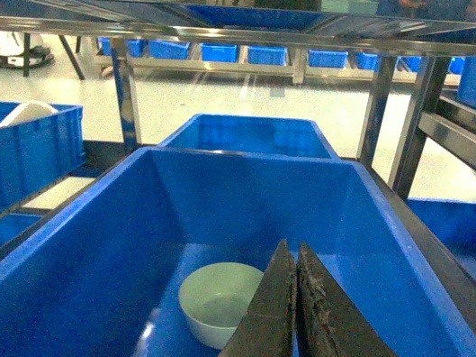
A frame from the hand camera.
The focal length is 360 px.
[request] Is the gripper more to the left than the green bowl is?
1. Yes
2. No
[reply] 2
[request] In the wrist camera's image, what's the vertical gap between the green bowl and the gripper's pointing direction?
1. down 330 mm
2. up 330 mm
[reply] 1
